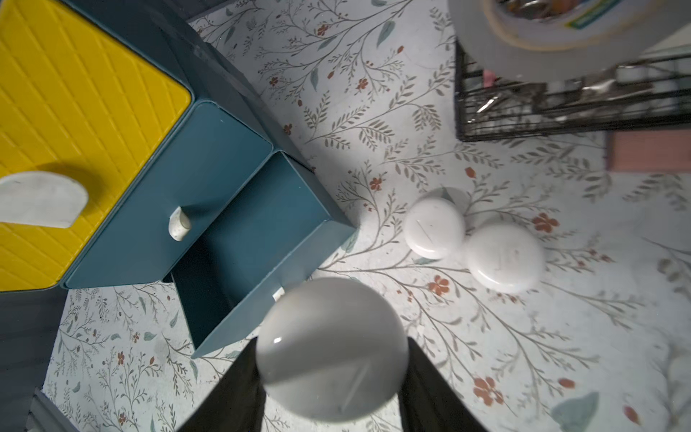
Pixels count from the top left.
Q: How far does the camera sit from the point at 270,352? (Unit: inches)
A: It's 3.0in away.
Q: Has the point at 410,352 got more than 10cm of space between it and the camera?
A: no
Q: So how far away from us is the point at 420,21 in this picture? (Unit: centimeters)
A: It's about 25.7cm away.
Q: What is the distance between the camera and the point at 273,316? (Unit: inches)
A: Roughly 3.2in.
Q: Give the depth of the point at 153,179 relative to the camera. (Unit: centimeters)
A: Estimated at 16.8cm.
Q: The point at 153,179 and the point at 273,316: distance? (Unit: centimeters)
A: Somewhere around 14.7cm.
